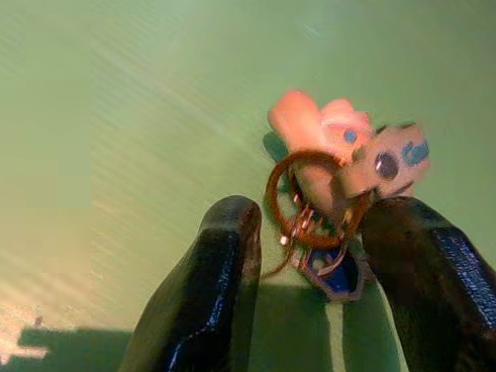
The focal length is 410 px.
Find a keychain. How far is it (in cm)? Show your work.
Pixel: (341, 166)
Edge pixels: (301, 272), (358, 111)
Apparent size = √((358 − 301)² + (272 − 111)²) = 171 px
Actual size ≈ 4.8 cm
Depth = focal length × actual size / apparent size = 410 × 4.8 / 171 = 11.5 cm
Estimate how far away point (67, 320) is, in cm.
8.9
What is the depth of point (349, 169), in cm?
10.2
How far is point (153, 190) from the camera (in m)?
0.107
